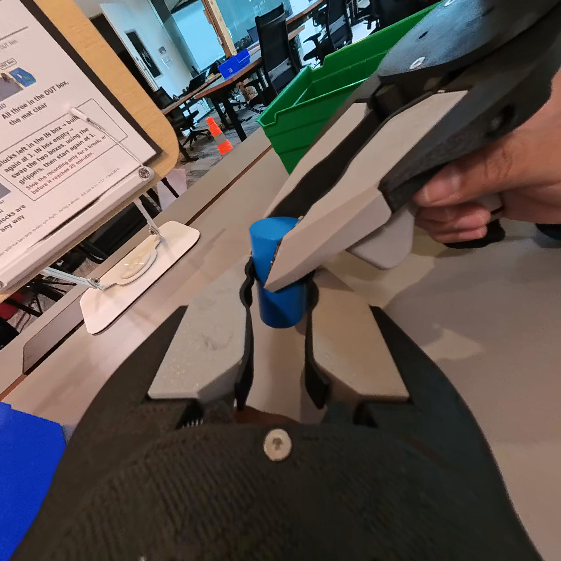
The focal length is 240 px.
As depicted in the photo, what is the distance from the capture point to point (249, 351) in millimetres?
75

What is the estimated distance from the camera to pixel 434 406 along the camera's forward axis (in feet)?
0.20

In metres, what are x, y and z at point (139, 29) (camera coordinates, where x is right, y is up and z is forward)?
(-2.918, 5.203, 4.882)

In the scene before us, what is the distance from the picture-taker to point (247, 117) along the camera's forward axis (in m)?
4.32

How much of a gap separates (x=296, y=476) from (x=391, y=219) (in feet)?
0.34

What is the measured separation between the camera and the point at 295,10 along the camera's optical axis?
196.63 inches

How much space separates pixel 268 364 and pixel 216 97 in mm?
3333

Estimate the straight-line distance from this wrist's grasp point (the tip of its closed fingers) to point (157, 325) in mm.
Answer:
226

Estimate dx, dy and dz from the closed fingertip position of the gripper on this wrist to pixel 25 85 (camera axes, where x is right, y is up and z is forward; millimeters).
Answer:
(-261, 185, 89)

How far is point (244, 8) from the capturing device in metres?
4.82

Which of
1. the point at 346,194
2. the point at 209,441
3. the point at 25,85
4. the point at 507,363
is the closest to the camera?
the point at 209,441

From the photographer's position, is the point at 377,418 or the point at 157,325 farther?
the point at 157,325

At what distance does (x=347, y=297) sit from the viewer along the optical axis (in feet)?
0.33

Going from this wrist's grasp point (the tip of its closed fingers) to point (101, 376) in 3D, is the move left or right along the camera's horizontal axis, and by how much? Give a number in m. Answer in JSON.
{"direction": "left", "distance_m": 0.214}

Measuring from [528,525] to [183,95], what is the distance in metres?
5.01

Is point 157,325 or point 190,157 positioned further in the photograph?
point 190,157

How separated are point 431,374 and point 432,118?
85 mm

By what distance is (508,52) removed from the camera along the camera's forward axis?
2.92 inches

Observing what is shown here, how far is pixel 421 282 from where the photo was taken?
191mm

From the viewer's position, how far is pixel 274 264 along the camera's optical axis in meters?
0.11

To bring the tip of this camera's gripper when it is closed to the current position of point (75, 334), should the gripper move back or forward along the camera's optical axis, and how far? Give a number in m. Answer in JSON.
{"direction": "forward", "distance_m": 0.215}

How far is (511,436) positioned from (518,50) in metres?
0.16

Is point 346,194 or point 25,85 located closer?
point 346,194

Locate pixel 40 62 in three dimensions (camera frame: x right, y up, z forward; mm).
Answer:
(-250, 226, 245)

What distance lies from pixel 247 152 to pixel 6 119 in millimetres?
430

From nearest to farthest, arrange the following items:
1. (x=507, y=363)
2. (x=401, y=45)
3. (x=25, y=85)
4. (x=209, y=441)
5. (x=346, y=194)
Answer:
(x=209, y=441) → (x=346, y=194) → (x=401, y=45) → (x=507, y=363) → (x=25, y=85)

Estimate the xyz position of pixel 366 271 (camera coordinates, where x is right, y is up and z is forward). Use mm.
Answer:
(80, 8, 219)
